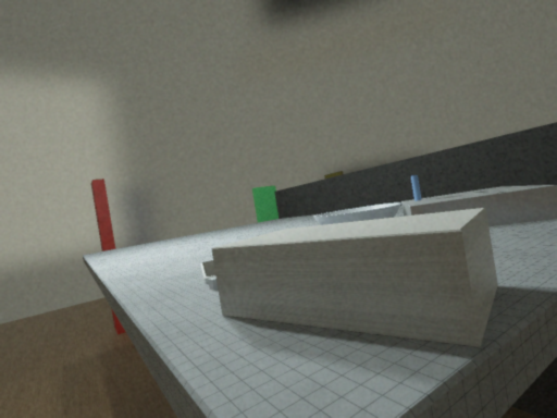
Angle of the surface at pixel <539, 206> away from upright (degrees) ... 0 deg
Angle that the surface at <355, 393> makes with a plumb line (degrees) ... 90 deg
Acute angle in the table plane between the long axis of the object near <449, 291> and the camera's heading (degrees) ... 51 deg
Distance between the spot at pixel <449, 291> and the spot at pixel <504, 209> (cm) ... 38 centimeters
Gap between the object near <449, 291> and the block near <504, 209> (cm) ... 25 centimeters
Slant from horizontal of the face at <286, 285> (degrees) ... 90 deg
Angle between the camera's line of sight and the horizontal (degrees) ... 0 deg
